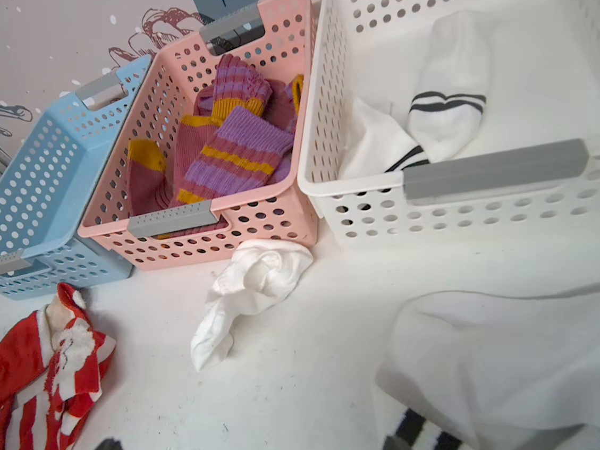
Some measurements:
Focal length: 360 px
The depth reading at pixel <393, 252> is 28.7 cm.
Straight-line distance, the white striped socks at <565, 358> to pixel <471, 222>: 8.6 cm.
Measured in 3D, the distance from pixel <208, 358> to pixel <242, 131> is 21.3 cm.
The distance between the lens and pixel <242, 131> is 36.5 cm.
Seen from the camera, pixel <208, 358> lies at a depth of 24.7 cm.
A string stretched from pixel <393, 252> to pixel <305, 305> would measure 7.7 cm.
